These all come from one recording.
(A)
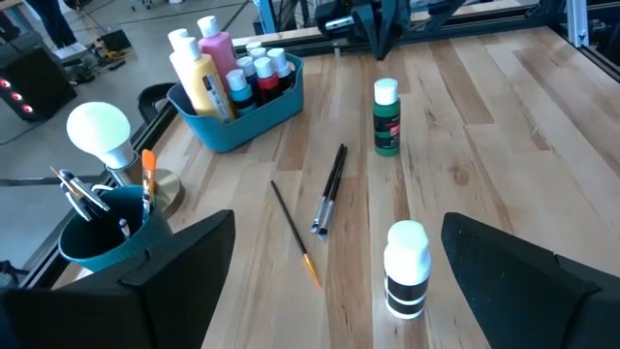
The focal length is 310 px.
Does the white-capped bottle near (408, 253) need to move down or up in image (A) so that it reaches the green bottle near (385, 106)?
Up.

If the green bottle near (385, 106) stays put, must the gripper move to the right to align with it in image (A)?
Yes.

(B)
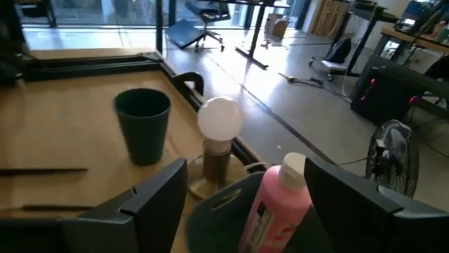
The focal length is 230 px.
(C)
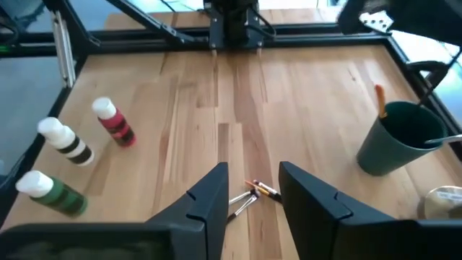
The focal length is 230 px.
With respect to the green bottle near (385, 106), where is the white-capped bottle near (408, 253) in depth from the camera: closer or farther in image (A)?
Closer.

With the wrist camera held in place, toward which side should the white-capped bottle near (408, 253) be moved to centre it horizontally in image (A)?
Left.

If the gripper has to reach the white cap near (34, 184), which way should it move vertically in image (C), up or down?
Down.

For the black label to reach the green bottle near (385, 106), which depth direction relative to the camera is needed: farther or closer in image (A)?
Farther.

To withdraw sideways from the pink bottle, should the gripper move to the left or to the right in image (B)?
Left.

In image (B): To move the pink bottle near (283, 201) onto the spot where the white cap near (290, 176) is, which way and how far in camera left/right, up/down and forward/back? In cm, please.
Right 0.6 cm / up 2.3 cm / back 0.3 cm.

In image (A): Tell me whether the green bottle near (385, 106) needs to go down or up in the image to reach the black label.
Down.

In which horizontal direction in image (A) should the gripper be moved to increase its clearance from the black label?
Left.

